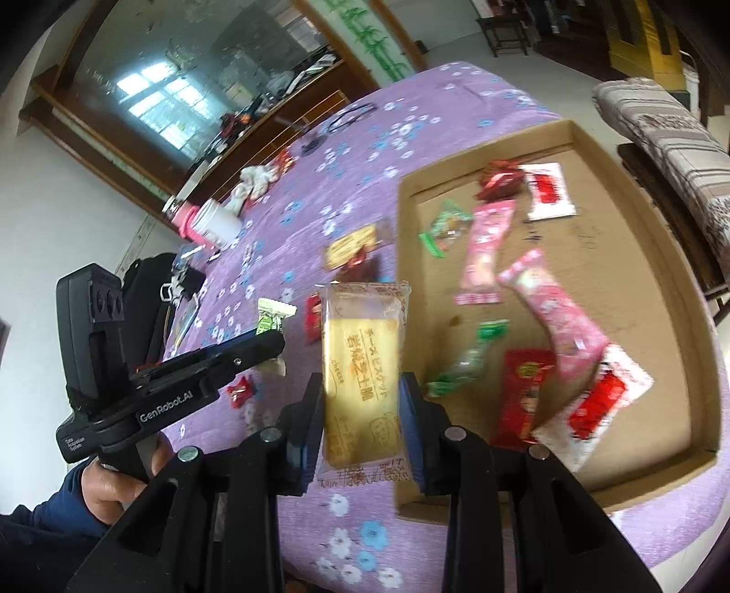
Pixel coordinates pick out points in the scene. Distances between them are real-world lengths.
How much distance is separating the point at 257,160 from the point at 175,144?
2.188 feet

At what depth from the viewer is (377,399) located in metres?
0.107

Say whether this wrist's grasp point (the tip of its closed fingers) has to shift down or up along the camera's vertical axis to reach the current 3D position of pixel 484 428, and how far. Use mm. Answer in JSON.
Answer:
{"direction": "down", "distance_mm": 43}

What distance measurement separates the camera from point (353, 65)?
0.863 meters

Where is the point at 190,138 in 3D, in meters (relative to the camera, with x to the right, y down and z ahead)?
(-1.008, -0.984, 1.195)

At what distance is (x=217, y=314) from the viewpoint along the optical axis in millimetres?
470

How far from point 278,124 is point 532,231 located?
1.254 meters

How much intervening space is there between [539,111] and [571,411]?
0.358m

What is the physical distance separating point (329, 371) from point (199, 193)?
5.338 feet

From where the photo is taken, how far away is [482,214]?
0.723ft

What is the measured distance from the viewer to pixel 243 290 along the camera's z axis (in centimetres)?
44.4

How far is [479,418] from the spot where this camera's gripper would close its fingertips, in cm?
9.2

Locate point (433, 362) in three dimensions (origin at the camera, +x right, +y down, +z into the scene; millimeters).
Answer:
(54, 43, 207)

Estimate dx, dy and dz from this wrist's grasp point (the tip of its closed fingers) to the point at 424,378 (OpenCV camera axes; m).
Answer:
(0.044, 0.017, 0.072)

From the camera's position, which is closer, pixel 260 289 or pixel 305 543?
pixel 305 543

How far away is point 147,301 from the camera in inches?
47.71

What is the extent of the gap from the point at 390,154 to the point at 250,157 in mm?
1085

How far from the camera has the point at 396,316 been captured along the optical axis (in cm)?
11.3

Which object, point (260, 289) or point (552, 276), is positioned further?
point (260, 289)

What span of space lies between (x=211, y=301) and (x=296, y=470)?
527mm

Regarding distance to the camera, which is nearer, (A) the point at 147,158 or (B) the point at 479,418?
(B) the point at 479,418

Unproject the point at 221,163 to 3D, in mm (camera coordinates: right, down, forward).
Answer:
(-714, -726, 1152)

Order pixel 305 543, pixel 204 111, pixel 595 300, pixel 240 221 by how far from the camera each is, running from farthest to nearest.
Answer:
pixel 204 111 → pixel 240 221 → pixel 305 543 → pixel 595 300

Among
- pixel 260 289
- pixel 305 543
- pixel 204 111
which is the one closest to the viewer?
pixel 305 543

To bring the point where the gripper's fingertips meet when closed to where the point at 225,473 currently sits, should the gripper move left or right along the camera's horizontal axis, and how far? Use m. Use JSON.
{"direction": "left", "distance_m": 0.040}

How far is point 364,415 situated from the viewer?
0.348ft

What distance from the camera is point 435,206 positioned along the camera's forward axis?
0.918 ft
